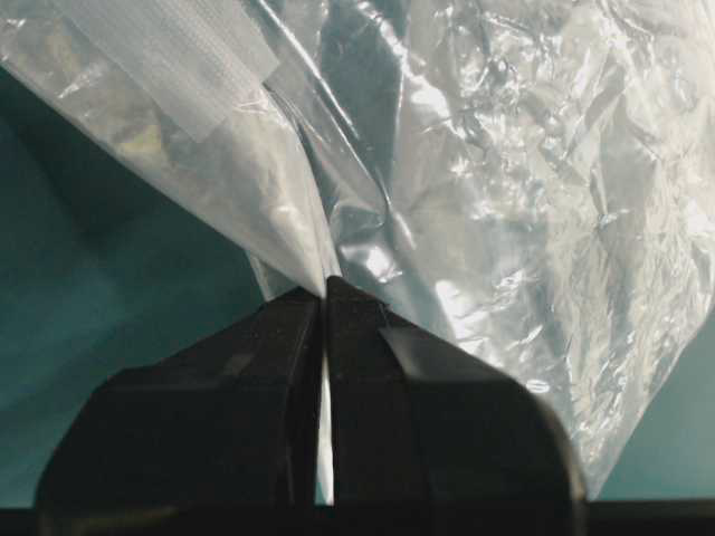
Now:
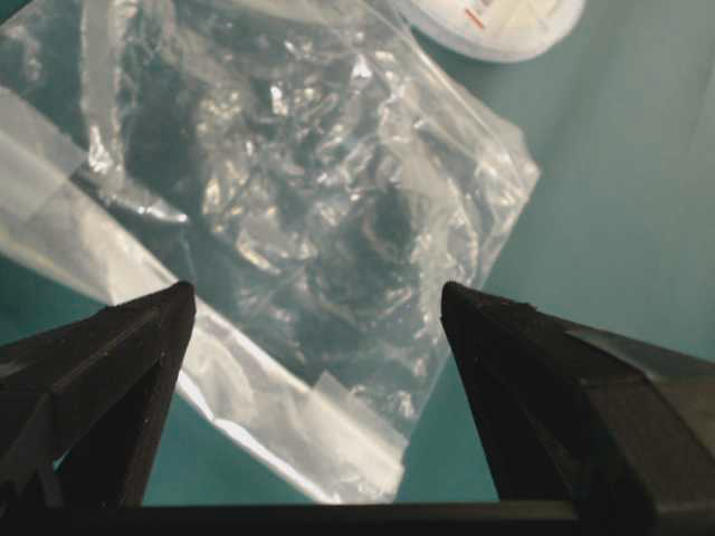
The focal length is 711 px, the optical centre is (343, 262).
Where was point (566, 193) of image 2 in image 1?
out of view
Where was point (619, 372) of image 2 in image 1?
on the gripper
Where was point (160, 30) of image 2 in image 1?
out of view
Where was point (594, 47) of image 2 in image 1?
out of view
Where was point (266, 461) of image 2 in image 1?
out of view
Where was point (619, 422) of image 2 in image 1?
on the gripper
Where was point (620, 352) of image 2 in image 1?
on the gripper
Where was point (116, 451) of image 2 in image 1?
on the gripper
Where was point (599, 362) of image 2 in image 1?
on the gripper
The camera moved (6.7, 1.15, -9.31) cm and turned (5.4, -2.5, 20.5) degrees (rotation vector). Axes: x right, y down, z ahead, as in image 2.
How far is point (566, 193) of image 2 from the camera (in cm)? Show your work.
Same point in image 1: out of view, so can't triangulate
Estimated depth ≈ 37.3 cm
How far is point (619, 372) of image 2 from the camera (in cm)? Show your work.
Same point in image 1: it moves with the camera, so can't triangulate
Estimated depth ≈ 9.1 cm
